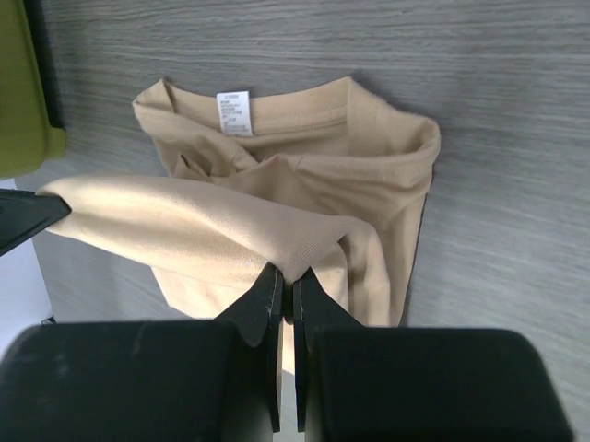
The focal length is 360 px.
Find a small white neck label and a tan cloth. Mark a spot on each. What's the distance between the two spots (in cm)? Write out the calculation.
Small white neck label: at (232, 105), depth ≈ 24.9 cm
Tan cloth: at (323, 191), depth ≈ 22.1 cm
Gap in the image plane ≈ 8.6 cm
Depth gap = 24.9 − 22.1 = 2.8 cm
Distance = √(gap in the image plane² + depth gap²) = √(8.6² + 2.8²) = 9.0 cm
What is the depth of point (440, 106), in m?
0.184
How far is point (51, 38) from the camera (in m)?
0.364
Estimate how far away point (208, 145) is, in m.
0.263
